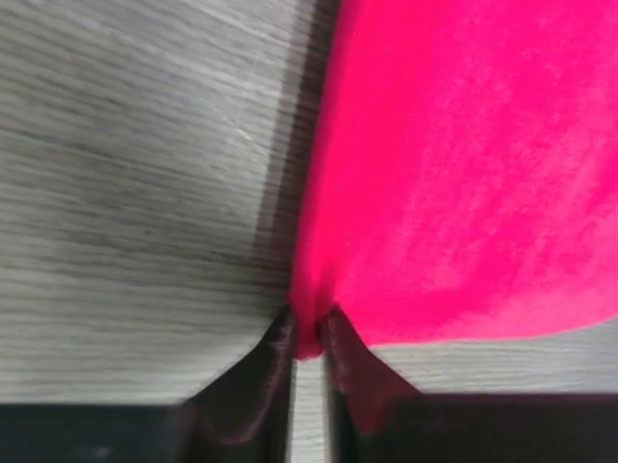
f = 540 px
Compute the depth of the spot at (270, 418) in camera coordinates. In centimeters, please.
7.4
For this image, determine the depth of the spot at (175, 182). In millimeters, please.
116
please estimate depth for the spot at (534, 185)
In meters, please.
0.173
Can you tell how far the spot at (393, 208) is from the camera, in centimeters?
14.7
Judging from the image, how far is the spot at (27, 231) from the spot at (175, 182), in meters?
0.030
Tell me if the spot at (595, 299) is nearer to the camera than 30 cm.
yes
